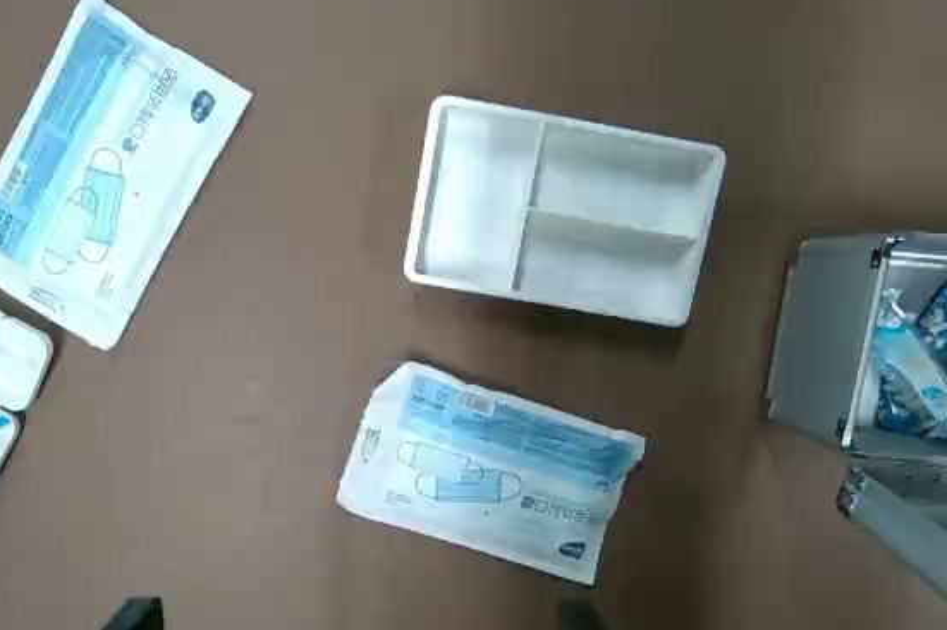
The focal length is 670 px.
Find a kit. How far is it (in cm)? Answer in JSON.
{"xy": [863, 369], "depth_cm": 46.6}
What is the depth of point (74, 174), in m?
0.54
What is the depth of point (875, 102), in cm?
54.5
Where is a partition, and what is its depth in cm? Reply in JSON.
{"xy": [566, 212], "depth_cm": 54.9}
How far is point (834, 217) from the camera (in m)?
0.56
